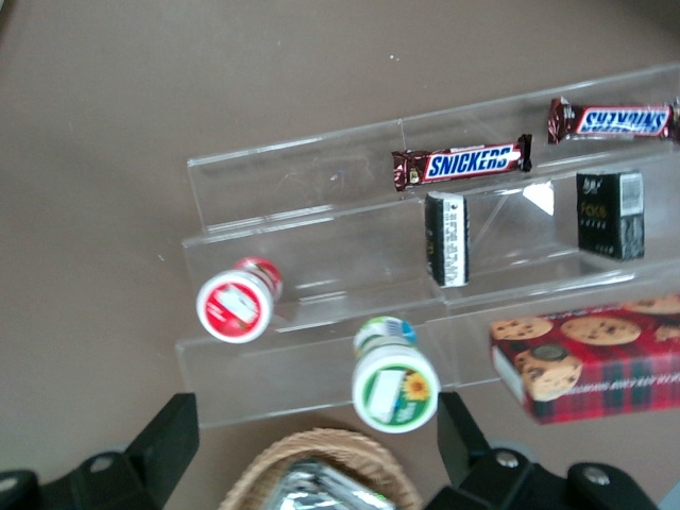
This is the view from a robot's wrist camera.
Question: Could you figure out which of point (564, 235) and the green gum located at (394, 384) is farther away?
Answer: point (564, 235)

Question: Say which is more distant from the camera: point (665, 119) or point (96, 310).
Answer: point (96, 310)

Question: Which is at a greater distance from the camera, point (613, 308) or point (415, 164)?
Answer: point (415, 164)

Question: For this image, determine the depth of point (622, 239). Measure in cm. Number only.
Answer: 32.3

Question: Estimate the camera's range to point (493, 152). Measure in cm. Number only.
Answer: 40.7

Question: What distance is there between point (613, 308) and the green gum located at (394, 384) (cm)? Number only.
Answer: 19.1

